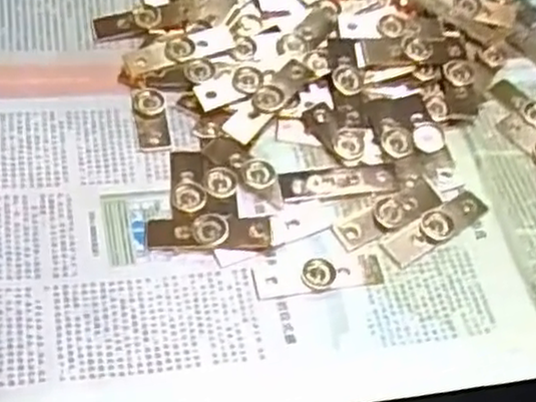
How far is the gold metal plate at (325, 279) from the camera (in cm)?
33.7
